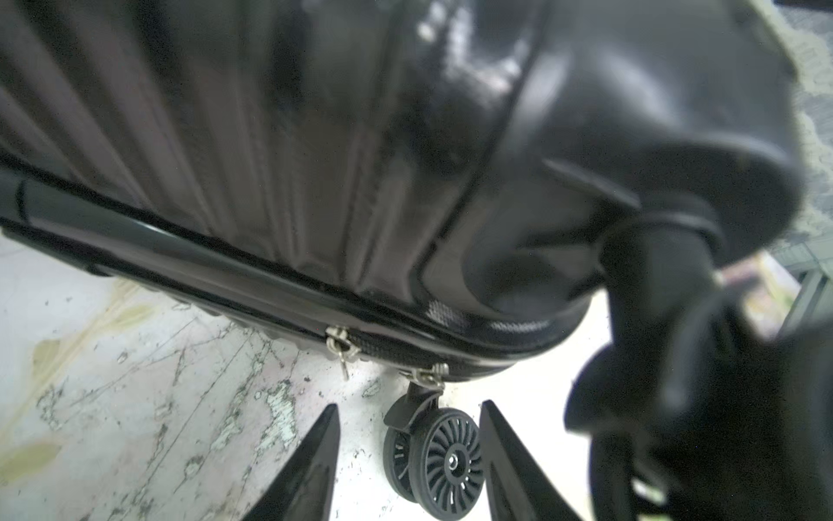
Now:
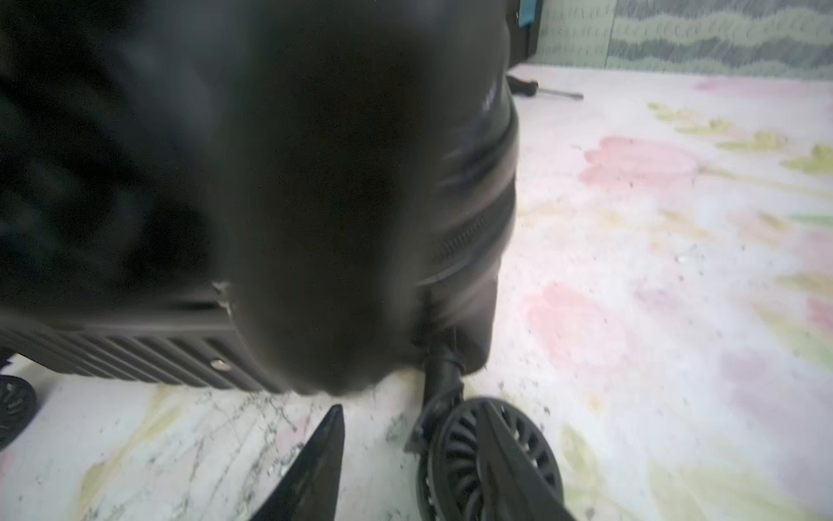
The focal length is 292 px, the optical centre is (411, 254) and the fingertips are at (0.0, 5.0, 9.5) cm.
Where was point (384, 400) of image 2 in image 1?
[364, 366]
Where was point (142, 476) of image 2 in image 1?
[113, 368]
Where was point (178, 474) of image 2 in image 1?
[157, 376]
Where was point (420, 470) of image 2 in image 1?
[396, 439]
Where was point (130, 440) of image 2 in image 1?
[92, 325]
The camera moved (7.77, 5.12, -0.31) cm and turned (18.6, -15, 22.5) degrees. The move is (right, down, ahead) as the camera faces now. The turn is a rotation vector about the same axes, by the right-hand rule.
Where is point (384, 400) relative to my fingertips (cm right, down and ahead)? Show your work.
In image 1: (364, 366)
Lens distortion: small
With the camera's turn undone = (364, 366) rotated by (-18.6, 15, -22.5) degrees = (517, 492)
Disparity in x = 517 - 384 = 133 px
Pixels from centre = 517 - 411 = 106 px
Depth = (focal length * move right - pixels from centre * move ahead) / disparity = (292 * 7.77 - 106 * (-0.31)) / 133 = (2268.84 - (-32.86)) / 133 = 2301.7 / 133 = 17.3 cm
Right of the camera: about -1.6 cm
Down from the camera: about 8.1 cm
From the fingertips = (right, down, depth) - fingertips = (-1.6, 8.1, 17.3) - (0.0, 5.0, 9.5) = (-1.6, 3.1, 7.8) cm
Between the fingers? no
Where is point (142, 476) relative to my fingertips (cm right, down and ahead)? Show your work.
In image 1: (113, 368)
Lens distortion: small
With the camera's turn undone = (113, 368) rotated by (-18.6, 15, -22.5) degrees = (268, 562)
Disparity in x = 268 - 142 = 126 px
Pixels from centre = 268 - 411 = -143 px
Depth = (focal length * move right - pixels from centre * move ahead) / disparity = (292 * 7.77 - (-143) * (-0.31)) / 126 = (2268.84 - 44.33) / 126 = 2224.51 / 126 = 17.7 cm
Right of the camera: about -16.4 cm
Down from the camera: about 12.6 cm
From the fingertips = (right, down, depth) - fingertips = (-16.4, 12.6, 17.7) - (0.0, 5.0, 9.5) = (-16.4, 7.6, 8.2) cm
Between the fingers? no
